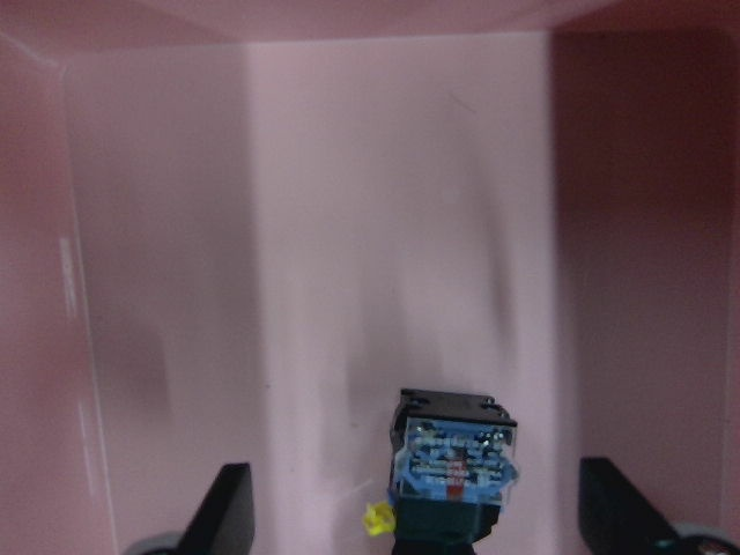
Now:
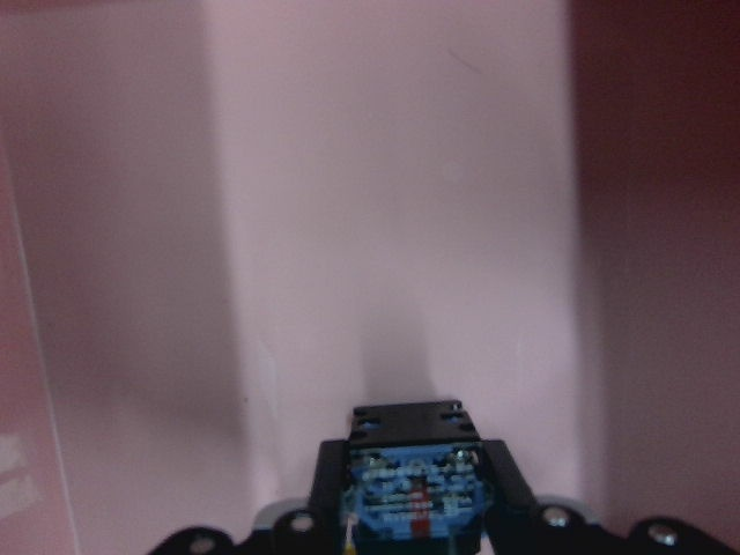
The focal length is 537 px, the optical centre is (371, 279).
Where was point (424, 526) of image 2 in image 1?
[458, 492]
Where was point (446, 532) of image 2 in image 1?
[476, 500]
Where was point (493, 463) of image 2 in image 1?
on the gripper
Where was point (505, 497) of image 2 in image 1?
on the gripper
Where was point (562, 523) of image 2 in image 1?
on the gripper
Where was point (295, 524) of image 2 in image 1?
on the gripper
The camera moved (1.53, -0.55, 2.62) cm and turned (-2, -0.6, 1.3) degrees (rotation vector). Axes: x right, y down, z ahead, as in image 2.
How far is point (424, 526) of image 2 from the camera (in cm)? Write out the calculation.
Match in image 1: (458, 492)
Lens distortion: small
With the camera's turn undone = (458, 492) rotated by (2, 0.6, -1.3) degrees = (467, 469)
Parallax in y = 469 − 526 = -57 px
Pixels from centre = 469 − 279 = 190 px
Depth = (focal length × move down − pixels from centre × move ahead) ÷ parallax = (537 × (-0.55) − 190 × 2.62) ÷ (-57) = (-295.35 − 497.8) ÷ (-57) = -793.15 ÷ (-57) = 13.9 cm
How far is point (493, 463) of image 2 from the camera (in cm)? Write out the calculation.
Match in image 1: it moves with the camera, so can't triangulate
Depth by eye ≈ 14.0 cm
